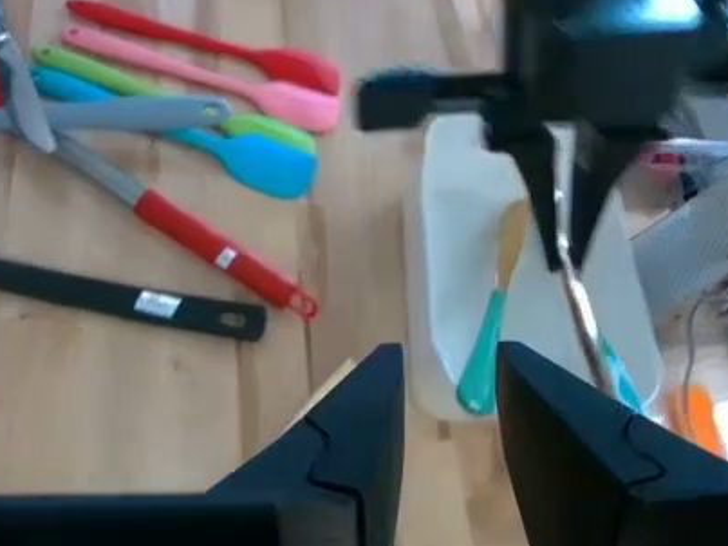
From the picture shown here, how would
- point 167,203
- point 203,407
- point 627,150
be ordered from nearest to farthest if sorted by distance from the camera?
point 627,150 → point 203,407 → point 167,203

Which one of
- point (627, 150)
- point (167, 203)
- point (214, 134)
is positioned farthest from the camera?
point (214, 134)

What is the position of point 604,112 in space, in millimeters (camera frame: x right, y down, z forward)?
(85, -57, 203)

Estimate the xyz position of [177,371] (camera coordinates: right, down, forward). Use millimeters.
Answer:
(-109, 58, 357)

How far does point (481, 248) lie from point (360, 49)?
0.206 meters

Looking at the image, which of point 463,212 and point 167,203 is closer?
point 167,203

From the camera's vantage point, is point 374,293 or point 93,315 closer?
point 93,315

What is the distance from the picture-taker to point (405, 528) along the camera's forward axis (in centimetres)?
34.7

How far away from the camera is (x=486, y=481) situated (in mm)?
370

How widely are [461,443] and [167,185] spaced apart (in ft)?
0.854

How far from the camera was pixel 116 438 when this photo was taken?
1.096ft

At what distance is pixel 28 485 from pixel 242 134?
252mm

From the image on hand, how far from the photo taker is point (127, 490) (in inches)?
12.80

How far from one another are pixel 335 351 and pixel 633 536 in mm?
331

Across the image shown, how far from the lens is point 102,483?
323mm

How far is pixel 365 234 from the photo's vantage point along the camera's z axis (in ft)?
1.403

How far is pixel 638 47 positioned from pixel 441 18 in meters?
0.405

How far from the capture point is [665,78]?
183 mm

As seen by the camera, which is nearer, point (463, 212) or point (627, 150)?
point (627, 150)

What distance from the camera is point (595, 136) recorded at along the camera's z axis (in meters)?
0.238

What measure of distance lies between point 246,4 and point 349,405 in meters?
0.491

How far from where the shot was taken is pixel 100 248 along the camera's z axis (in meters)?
0.377

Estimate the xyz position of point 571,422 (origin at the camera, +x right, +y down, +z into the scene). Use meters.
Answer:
(0.026, 0.019, 0.072)
